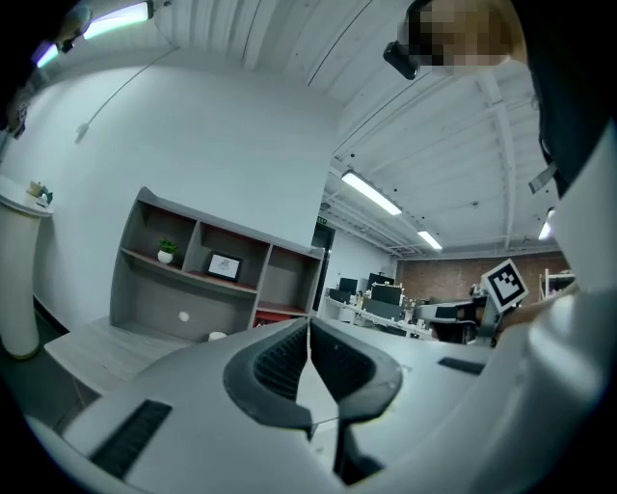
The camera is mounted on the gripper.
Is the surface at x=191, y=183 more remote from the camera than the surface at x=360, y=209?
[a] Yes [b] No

b

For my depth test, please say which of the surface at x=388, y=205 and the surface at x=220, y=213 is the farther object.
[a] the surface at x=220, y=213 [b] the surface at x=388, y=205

b

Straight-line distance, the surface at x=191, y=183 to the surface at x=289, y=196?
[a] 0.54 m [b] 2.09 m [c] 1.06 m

a

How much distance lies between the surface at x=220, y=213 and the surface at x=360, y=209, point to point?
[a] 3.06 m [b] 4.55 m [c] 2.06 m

a

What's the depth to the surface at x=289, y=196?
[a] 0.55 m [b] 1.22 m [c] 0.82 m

c

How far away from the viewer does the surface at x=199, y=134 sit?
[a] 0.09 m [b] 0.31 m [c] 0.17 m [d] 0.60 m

d

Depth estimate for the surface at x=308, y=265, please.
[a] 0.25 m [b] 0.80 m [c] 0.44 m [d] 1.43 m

b

